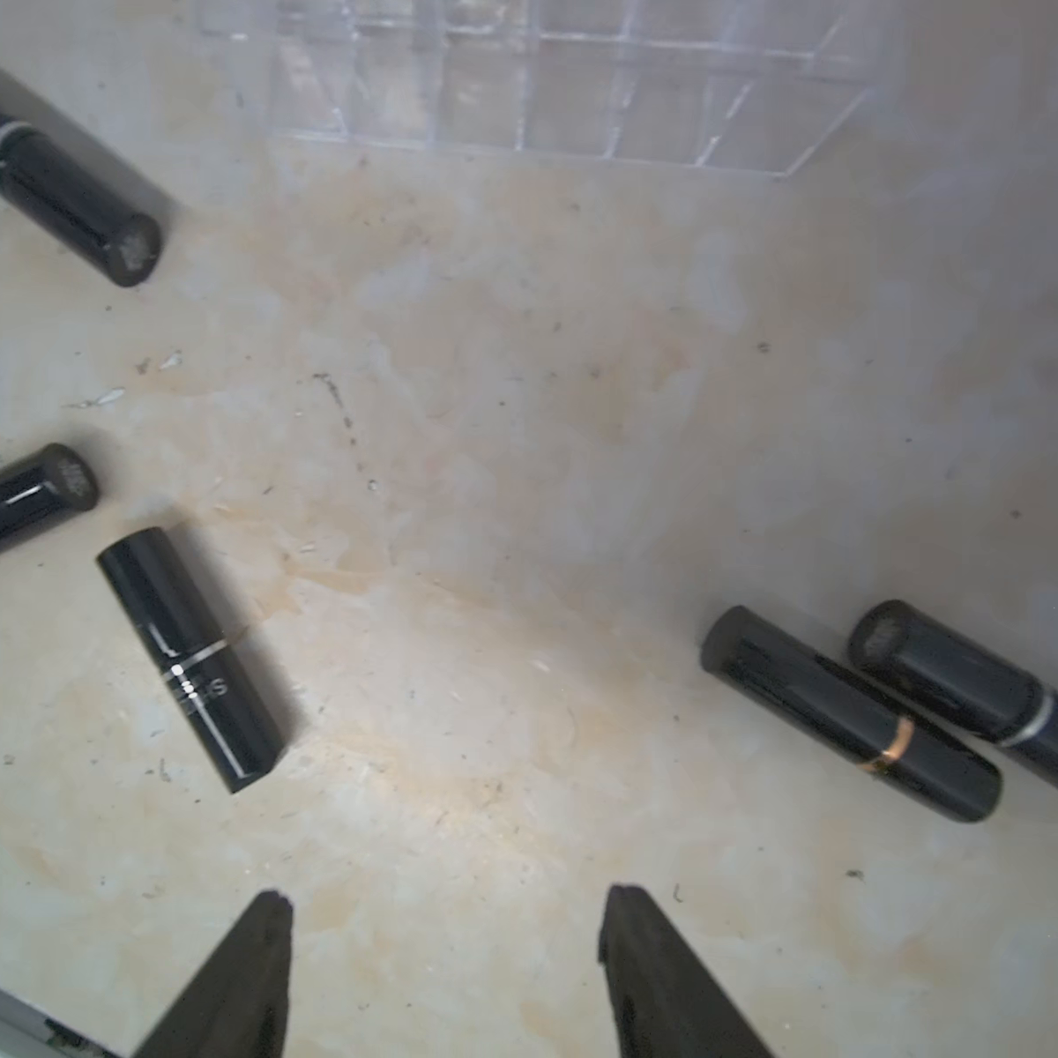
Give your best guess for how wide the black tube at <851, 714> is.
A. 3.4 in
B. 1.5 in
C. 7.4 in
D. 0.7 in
D.
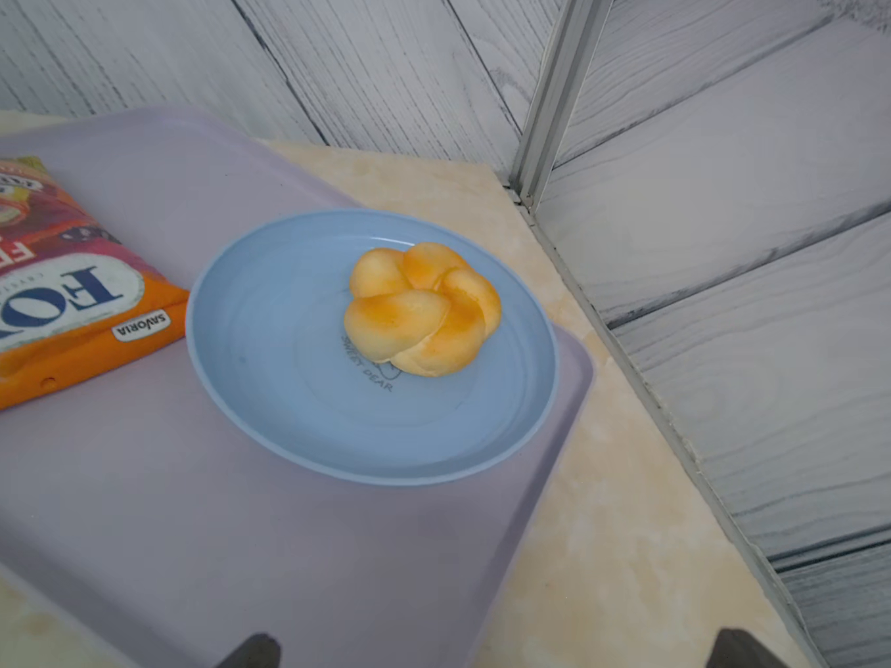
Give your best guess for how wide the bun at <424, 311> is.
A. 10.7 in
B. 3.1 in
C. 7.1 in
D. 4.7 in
B.
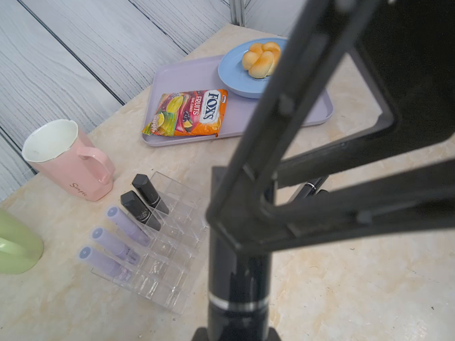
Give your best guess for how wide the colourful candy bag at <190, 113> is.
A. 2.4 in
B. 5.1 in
B.
